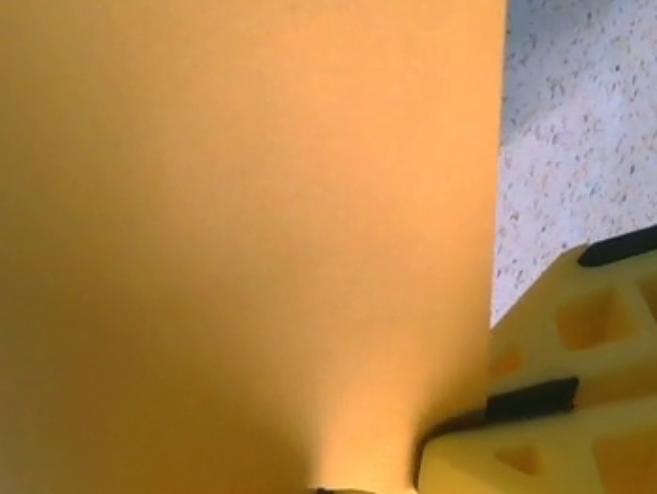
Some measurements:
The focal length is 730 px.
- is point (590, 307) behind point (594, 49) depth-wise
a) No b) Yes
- a) No
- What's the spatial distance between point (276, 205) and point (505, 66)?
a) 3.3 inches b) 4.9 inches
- b) 4.9 inches
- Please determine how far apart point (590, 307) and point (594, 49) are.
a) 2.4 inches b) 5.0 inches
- b) 5.0 inches
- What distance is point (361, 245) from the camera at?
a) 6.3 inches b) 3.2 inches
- b) 3.2 inches
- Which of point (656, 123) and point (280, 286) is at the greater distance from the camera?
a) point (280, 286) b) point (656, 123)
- b) point (656, 123)
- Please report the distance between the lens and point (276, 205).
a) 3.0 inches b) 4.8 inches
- a) 3.0 inches
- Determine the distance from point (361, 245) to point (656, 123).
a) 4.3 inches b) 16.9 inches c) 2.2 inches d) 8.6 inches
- d) 8.6 inches
